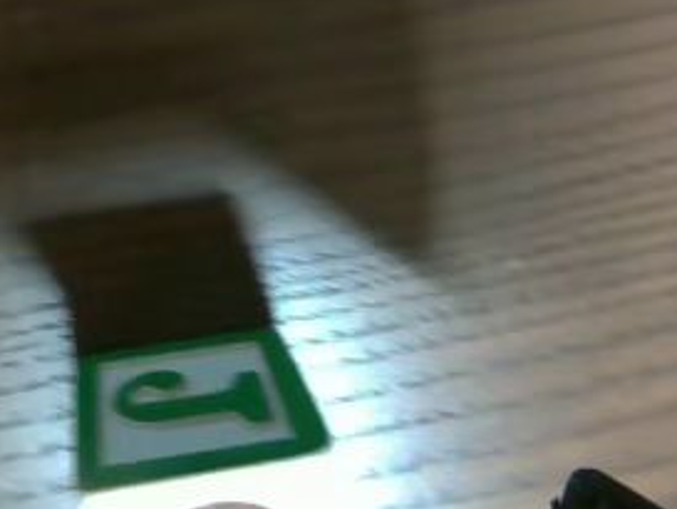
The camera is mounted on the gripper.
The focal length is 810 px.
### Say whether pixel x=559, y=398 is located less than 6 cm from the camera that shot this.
No.

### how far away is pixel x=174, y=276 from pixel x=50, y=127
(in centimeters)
Approximately 2.7 cm.

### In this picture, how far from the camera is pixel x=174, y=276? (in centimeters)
Approximately 11.1 cm.

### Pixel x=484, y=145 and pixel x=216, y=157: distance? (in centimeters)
Approximately 3.8 cm.

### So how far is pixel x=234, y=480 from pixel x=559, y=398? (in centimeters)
Approximately 6.9 cm.

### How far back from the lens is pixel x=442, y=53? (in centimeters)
Approximately 11.0 cm.

